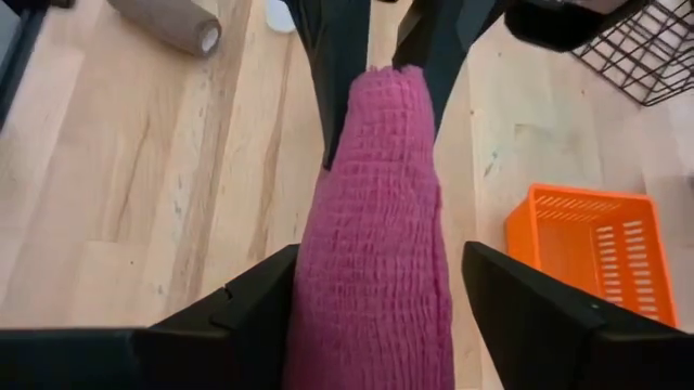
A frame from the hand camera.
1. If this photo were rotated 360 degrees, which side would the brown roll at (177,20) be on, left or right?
left
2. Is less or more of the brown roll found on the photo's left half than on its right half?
more
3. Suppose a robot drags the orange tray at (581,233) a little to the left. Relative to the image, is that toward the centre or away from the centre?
toward the centre
